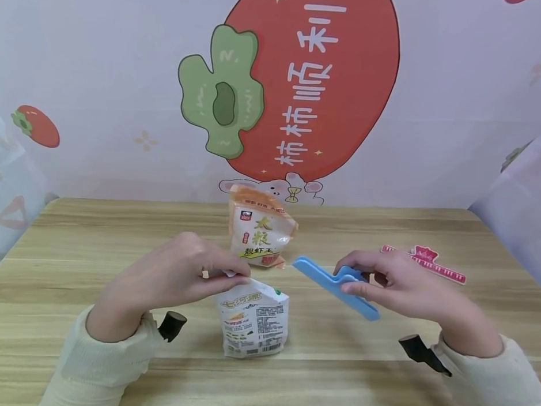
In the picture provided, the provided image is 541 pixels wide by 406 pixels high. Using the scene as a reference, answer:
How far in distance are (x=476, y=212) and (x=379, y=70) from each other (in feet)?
1.645

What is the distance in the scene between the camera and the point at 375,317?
37.5 centimetres

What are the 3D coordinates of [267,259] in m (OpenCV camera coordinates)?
(-0.006, 0.114, 0.485)

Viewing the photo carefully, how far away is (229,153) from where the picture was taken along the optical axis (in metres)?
0.512

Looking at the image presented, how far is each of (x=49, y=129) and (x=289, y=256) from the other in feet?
1.681

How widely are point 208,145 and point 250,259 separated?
24.5 cm

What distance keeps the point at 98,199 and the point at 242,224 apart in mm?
384

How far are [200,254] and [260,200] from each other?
0.204 m

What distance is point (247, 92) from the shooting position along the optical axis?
0.428 m

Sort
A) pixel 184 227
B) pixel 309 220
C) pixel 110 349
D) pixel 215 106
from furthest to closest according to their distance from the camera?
pixel 309 220, pixel 184 227, pixel 215 106, pixel 110 349

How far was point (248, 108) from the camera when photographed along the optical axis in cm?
45.0

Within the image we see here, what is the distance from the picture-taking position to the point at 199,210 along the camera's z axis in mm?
596

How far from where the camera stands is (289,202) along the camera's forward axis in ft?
2.103

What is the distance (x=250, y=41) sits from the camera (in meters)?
0.368

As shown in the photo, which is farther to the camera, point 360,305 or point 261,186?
point 261,186

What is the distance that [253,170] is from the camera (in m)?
0.562

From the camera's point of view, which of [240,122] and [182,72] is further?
[240,122]

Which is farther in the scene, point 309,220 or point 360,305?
point 309,220

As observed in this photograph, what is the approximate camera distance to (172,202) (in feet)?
1.978

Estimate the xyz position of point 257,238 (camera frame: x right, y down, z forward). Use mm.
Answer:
(-24, 70, 467)

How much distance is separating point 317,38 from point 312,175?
275 millimetres

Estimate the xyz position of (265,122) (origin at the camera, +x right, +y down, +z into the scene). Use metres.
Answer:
(-0.009, -0.159, 0.478)

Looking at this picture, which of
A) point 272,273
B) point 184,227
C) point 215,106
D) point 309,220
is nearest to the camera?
point 215,106
